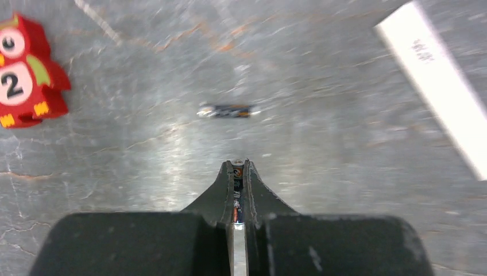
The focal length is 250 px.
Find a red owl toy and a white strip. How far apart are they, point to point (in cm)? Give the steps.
Red owl toy: at (34, 80), depth: about 16.8 cm
White strip: at (406, 31), depth: about 18.6 cm
Difference in the image plane: about 27.0 cm
Depth difference = 18.6 - 16.8 = 1.8 cm
Distance = sqrt(difference in the image plane^2 + depth difference^2) = sqrt(27.0^2 + 1.8^2) = 27.1 cm
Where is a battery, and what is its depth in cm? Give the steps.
Pixel: (210, 110)
Edge pixels: (198, 111), (260, 111)
Apparent span = 260 - 198 = 62 px
Physical span: about 4.8 cm
Depth = focal length * physical span / apparent span = 250 * 4.8 / 62 = 19.4 cm
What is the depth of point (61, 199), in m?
0.194
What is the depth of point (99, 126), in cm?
19.0
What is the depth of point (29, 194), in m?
0.193
